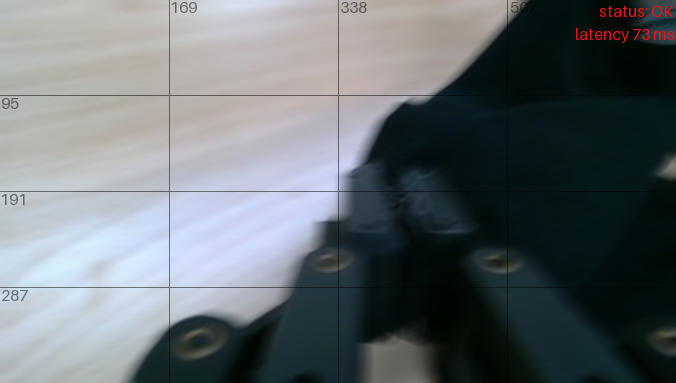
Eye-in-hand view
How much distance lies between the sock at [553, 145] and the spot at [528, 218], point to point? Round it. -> 2 cm
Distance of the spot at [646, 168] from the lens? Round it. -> 11 cm
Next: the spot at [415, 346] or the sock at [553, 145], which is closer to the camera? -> The sock at [553, 145]
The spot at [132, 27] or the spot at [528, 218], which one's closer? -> The spot at [528, 218]
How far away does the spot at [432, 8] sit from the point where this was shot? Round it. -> 22 cm
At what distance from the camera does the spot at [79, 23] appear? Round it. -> 17 cm
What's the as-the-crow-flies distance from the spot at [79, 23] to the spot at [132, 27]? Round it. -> 2 cm
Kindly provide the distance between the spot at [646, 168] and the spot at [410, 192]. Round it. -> 7 cm
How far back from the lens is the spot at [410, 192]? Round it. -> 10 cm
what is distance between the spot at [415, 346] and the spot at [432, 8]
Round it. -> 18 cm
